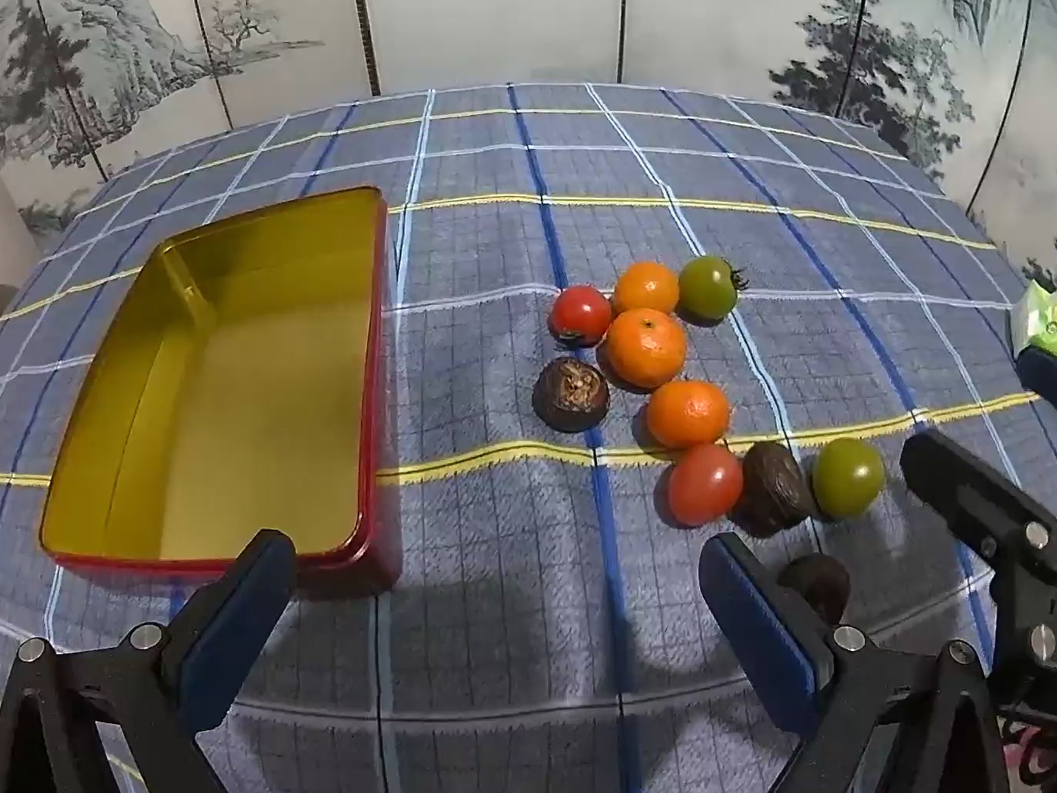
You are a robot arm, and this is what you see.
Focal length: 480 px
Q1. Measuring each object's horizontal distance from the right edge of the image, which is closer, the green fruit at pixel <850, 476> or the big dark fruit at pixel <570, 392>?
Options: the green fruit | the big dark fruit
A1. the green fruit

Q2. If the green fruit at pixel <850, 476> is to end up where the small red tomato at pixel <582, 312> is now, must it go left or right in the camera view?
Options: left | right
A2. left

Q3. Which of the green fruit at pixel <850, 476> or the small red tomato at pixel <582, 312> would a wiper moving upward from the image's bottom border reach sooner?
Options: the small red tomato | the green fruit
A3. the green fruit

